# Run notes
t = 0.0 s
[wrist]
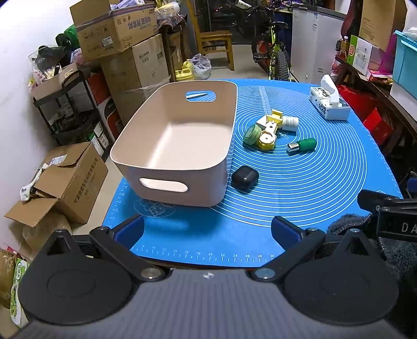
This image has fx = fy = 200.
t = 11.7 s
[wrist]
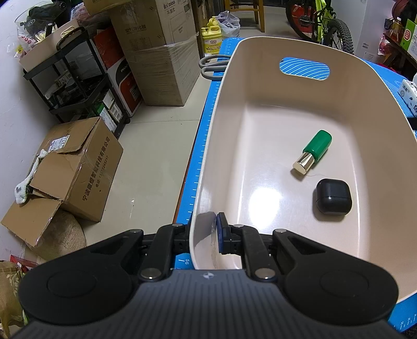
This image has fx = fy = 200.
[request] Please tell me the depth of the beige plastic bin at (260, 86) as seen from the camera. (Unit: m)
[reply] 0.276
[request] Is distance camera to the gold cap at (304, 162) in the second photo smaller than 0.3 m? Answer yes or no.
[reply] yes
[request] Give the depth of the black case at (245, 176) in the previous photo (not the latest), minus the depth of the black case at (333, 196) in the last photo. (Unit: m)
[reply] 0.169
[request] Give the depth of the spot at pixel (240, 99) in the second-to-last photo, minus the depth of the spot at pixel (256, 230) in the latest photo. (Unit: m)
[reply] 0.497
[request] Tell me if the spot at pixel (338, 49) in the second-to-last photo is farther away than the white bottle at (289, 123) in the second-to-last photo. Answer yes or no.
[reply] yes
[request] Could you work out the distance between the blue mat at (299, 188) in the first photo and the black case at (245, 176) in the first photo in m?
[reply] 0.114
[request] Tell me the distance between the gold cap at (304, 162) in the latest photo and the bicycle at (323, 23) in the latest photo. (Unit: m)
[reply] 1.034
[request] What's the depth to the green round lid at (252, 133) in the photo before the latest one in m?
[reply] 0.411
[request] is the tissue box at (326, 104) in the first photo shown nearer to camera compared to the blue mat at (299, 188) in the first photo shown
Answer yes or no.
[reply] no
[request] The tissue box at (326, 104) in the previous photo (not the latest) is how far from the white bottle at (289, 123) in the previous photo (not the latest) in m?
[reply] 0.169
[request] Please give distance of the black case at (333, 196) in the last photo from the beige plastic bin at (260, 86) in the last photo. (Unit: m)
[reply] 0.193
